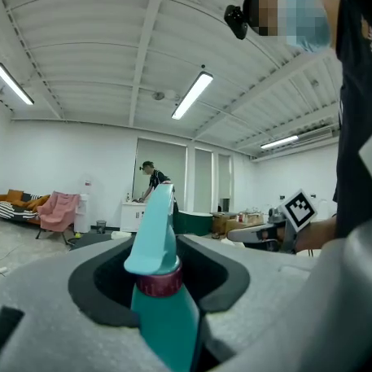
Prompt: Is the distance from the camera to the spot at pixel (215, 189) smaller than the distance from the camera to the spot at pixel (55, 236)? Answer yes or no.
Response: no

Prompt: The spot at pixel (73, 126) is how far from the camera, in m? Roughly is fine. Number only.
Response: 2.1

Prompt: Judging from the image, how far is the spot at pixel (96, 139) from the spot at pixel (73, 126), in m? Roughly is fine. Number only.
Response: 0.8

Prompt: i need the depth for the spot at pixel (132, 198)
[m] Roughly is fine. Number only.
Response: 2.9

